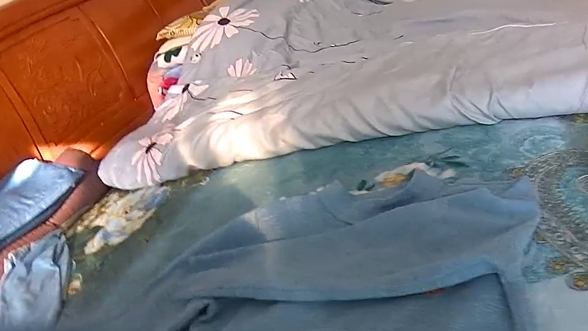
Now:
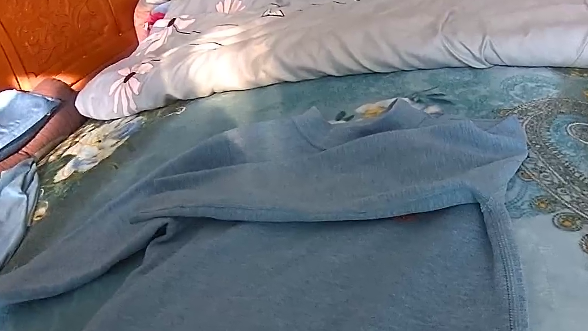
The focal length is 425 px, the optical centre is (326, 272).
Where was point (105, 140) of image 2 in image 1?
[131, 211]
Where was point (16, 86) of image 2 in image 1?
[37, 156]
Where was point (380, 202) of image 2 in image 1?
[407, 278]
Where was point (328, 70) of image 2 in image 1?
[344, 136]
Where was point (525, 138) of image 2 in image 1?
[537, 198]
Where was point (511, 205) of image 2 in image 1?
[528, 270]
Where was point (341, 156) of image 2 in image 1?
[366, 231]
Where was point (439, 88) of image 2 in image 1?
[453, 149]
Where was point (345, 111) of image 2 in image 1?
[366, 180]
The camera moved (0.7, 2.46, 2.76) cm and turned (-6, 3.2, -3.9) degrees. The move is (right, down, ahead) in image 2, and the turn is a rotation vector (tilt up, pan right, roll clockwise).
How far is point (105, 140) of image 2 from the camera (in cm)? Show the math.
Same point in image 1: (131, 211)
Lens distortion: too large to triangulate
Depth by eye ≈ 67.1 cm
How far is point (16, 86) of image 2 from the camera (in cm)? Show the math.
Same point in image 1: (37, 156)
Lens distortion: too large to triangulate
Depth by eye ≈ 75.4 cm
